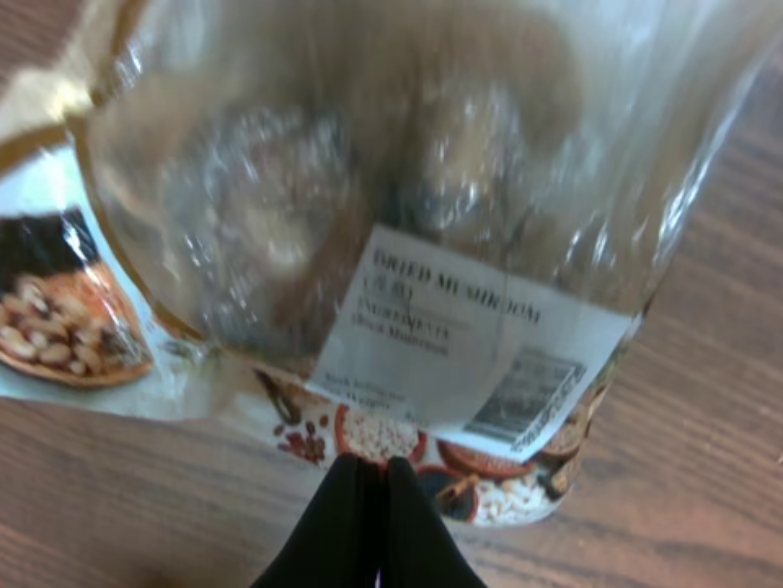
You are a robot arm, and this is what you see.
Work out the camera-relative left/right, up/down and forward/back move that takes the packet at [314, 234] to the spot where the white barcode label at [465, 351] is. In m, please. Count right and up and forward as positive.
[0.026, -0.020, 0.004]

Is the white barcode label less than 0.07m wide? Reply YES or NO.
YES.

